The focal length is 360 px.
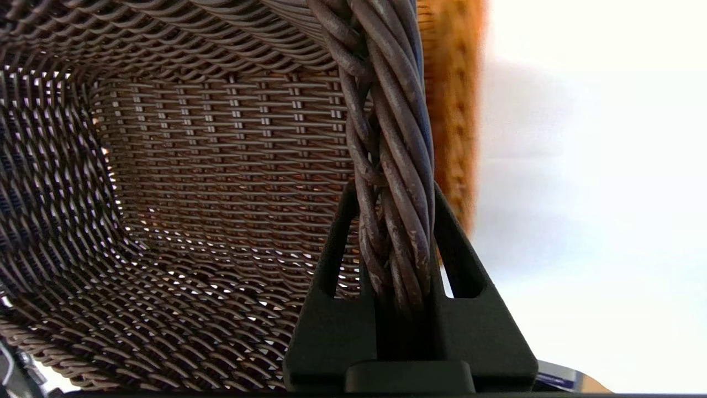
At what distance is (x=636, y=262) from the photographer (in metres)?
0.27

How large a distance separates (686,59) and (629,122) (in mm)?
44

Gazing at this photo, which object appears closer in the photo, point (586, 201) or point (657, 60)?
point (657, 60)

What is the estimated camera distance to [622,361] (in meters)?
0.30

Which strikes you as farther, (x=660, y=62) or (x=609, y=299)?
(x=609, y=299)

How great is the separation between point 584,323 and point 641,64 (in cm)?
20.6

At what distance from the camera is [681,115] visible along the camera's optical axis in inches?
9.10

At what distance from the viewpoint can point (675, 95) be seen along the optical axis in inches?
9.03

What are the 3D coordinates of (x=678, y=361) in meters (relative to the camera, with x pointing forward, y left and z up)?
(0.282, -0.257, -0.127)

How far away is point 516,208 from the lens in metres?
0.29

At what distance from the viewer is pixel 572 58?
244mm

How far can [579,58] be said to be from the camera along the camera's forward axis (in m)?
0.24

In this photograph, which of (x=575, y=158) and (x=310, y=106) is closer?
(x=310, y=106)

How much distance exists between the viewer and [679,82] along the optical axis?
226mm

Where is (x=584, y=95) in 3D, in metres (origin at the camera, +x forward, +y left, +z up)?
(0.249, -0.162, 0.074)

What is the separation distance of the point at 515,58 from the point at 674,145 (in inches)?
4.72

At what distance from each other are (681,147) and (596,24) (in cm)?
10.0
